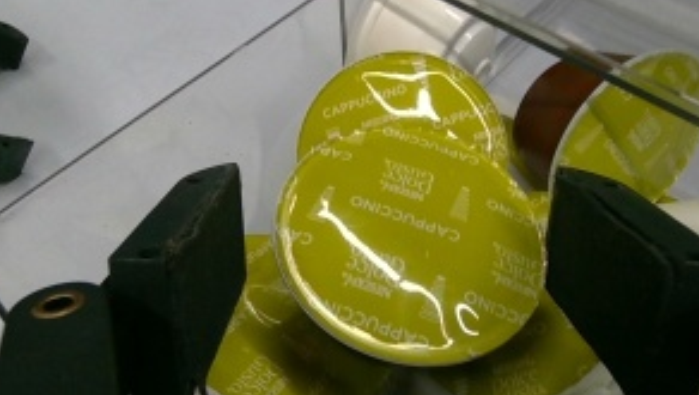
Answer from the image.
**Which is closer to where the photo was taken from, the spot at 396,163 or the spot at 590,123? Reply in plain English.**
The spot at 396,163.

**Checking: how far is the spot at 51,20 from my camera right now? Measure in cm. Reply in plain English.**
Looks like 30.3 cm.

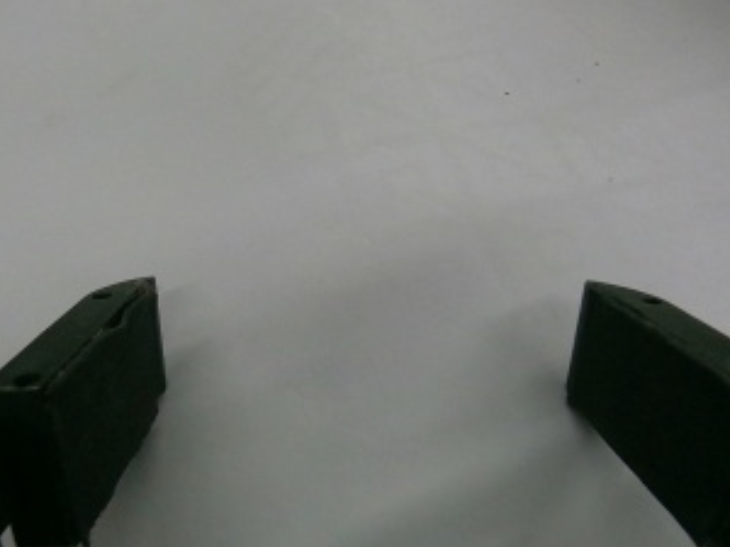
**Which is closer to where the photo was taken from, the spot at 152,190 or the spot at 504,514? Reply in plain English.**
The spot at 504,514.

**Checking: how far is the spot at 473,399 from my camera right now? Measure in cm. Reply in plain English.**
Looks like 15.0 cm.

